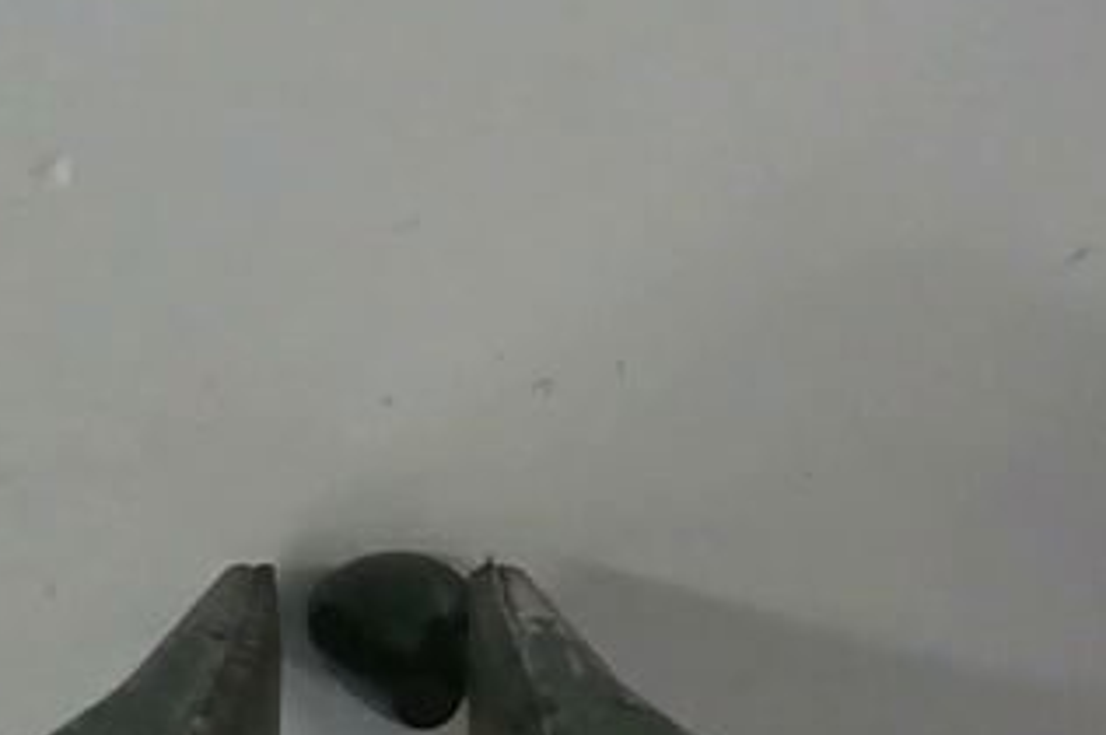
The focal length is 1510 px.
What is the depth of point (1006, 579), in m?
0.176
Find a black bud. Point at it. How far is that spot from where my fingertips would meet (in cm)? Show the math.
Where the fingertips would meet: pixel (371, 597), depth ≈ 14.9 cm
Black bud: pixel (390, 600), depth ≈ 15.2 cm
Ahead = object depth - fingertip depth = 15.2 - 14.9 = 0.3 cm
Right of the fingertips ≈ 0.2 cm
Down from the fingertips ≈ 0.1 cm
Total distance = sqrt(ahead^2 + right^2 + down^2) = sqrt(0.3^2 + 0.2^2 + 0.1^2) = 0.4 cm
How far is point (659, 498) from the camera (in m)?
0.162
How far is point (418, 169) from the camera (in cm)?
14.9
